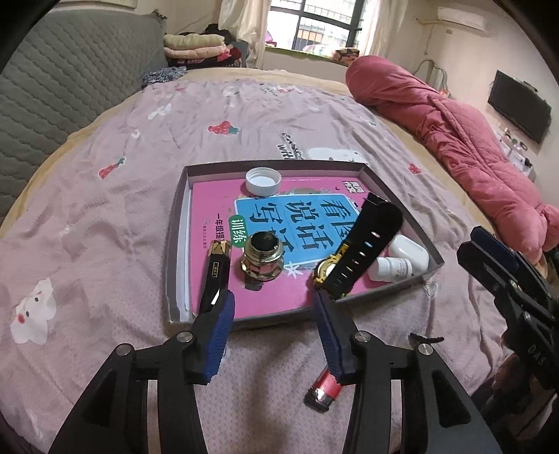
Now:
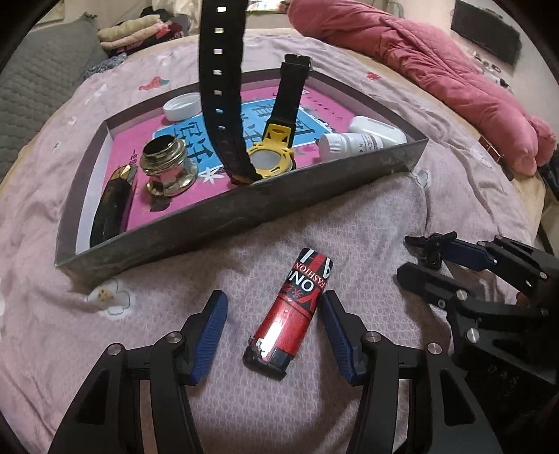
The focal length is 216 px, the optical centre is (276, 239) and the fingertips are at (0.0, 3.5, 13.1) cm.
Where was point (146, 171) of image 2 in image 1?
[248, 258]
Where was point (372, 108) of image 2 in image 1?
[411, 224]
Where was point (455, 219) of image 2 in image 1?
[449, 321]
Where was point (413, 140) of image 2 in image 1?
[434, 263]
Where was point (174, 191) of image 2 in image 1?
[266, 278]
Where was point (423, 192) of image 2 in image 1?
[429, 301]
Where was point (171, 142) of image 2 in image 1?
[276, 245]
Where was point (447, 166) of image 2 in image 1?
[454, 278]
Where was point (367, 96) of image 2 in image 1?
[408, 208]
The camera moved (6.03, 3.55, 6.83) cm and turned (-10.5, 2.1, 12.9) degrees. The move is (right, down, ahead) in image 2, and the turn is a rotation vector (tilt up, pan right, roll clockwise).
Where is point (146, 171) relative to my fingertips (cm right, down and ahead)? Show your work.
Same point in image 1: (248, 258)
Lens distortion: too large to triangulate
Depth ≈ 12.6 cm
Right of the camera ≈ -9.1 cm
Down from the camera ≈ -4.8 cm
Offset = (right, down, depth) - fingertips = (-9.1, -4.8, 12.6) - (0.0, 3.5, 13.1) = (-9.1, -8.3, -0.5) cm
Between the fingers? no
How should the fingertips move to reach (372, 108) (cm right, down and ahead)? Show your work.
Same point in image 1: (411, 224)
Lens distortion: too large to triangulate
Depth ≈ 19.0 cm
Right of the camera ≈ 10.8 cm
Down from the camera ≈ -14.7 cm
Offset = (right, down, depth) - fingertips = (10.8, -14.7, 19.0) - (0.0, 3.5, 13.1) = (10.8, -18.2, 5.9) cm
Between the fingers? no
